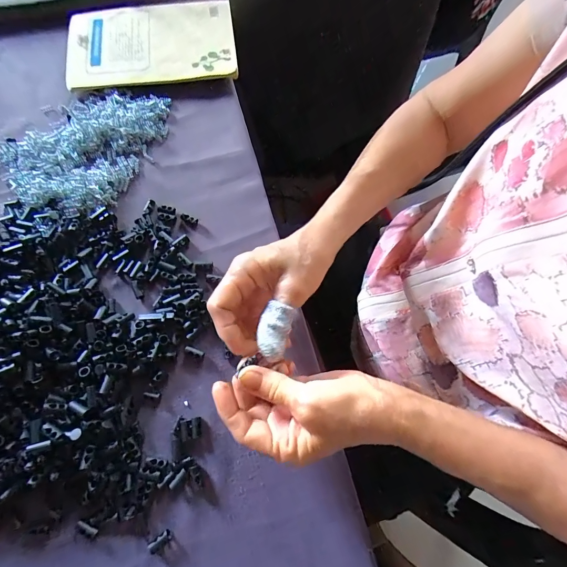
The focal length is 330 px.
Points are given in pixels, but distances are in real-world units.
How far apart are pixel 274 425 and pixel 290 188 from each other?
86.9cm

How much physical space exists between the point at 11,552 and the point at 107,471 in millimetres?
96

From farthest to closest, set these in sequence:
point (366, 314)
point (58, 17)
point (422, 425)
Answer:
point (58, 17) > point (366, 314) > point (422, 425)

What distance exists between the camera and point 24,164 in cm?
34.4

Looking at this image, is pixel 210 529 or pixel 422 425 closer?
pixel 422 425

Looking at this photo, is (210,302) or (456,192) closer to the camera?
(210,302)

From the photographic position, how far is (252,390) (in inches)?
9.18

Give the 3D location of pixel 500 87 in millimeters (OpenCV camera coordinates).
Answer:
(178, -162, 290)

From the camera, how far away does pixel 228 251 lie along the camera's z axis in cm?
34.3

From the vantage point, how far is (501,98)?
29.4 centimetres

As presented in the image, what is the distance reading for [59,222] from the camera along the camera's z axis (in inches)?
12.69

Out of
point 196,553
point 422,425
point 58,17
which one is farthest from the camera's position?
point 58,17

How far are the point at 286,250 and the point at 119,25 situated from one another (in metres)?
0.417

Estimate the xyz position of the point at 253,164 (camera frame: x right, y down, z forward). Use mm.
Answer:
(-37, -137, 376)

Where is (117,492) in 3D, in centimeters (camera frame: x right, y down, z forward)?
(-13.8, 17.3, 25.8)

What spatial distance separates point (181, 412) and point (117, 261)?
163 millimetres

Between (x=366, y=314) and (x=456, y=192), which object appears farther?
(x=366, y=314)

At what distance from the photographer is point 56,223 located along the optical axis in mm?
322

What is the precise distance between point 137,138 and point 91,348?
24.4 centimetres

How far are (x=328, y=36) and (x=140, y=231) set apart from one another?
0.526 metres

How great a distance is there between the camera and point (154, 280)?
0.320 meters

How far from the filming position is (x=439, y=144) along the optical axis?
0.353m

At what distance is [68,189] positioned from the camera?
33.3 cm
